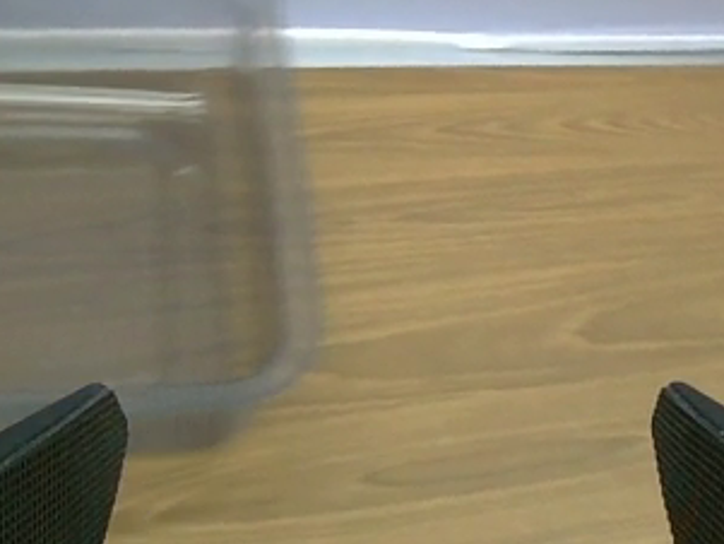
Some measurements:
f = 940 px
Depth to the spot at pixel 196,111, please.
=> 23.3 in
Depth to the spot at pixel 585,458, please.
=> 18.6 in
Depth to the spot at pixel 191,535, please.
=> 16.5 in
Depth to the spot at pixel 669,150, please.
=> 25.4 in
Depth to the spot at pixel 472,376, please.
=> 19.5 in
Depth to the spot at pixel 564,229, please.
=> 22.8 in
